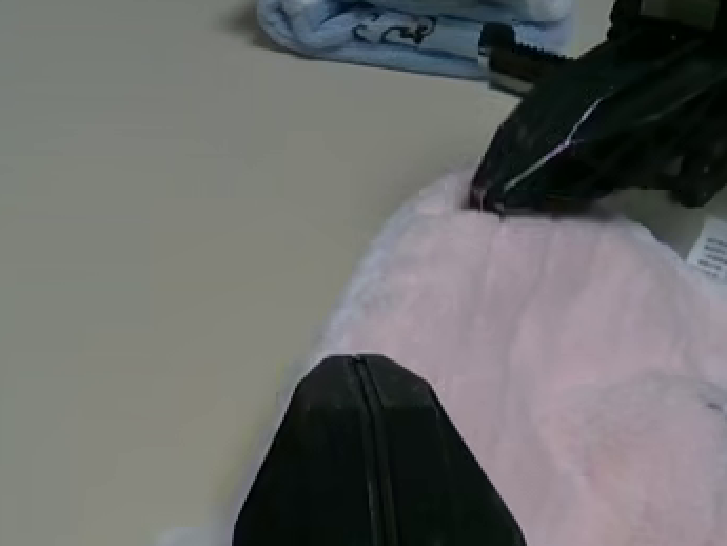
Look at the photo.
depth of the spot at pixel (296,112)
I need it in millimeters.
Close to 389mm.
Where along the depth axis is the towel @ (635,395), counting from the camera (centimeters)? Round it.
It's 17cm away.
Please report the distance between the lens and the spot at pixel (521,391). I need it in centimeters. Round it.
17cm or so.
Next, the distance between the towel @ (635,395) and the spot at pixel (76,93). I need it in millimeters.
The distance is about 310mm.
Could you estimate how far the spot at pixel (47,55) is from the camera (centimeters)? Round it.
Depth: 42cm.
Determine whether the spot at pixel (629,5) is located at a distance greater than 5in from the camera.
Yes.
